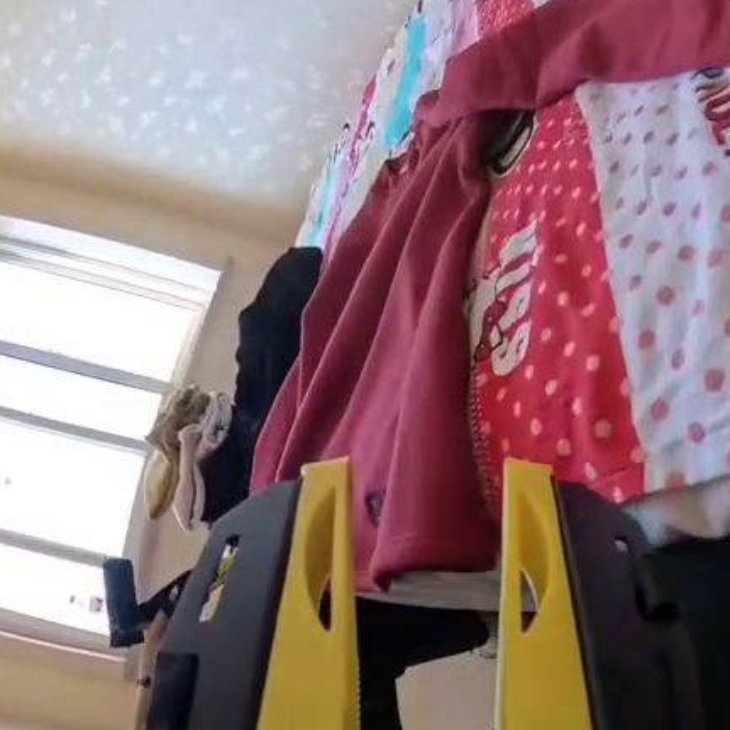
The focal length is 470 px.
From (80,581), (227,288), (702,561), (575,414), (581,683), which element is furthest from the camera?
(227,288)

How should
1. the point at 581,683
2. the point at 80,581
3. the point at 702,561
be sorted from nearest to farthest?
the point at 581,683
the point at 702,561
the point at 80,581

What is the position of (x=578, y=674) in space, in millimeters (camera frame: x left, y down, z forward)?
(-32, 46, 56)

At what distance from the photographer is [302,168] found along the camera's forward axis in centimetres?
208.1

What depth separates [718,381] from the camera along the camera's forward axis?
148mm

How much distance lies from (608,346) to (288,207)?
2281 millimetres

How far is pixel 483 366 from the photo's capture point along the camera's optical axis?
290 millimetres

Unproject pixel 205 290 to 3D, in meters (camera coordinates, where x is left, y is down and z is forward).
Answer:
(0.789, -0.390, 2.333)

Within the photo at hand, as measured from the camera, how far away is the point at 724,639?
13.2cm

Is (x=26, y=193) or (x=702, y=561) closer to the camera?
(x=702, y=561)

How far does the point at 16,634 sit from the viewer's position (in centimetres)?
138.2

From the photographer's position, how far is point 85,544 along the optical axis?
5.620 feet

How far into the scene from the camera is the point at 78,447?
1887 millimetres

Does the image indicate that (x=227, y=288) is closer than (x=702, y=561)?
No

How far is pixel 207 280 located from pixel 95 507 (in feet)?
3.85

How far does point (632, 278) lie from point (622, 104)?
0.487ft

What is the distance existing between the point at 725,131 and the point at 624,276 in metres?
0.09

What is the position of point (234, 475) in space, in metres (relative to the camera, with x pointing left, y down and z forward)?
(0.291, 0.232, 1.007)

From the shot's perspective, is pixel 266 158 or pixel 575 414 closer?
pixel 575 414

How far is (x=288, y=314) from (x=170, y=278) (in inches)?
63.36

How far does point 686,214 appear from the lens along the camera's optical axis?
18.4 cm

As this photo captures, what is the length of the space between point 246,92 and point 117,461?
5.286 feet

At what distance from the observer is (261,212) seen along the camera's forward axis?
92.00 inches
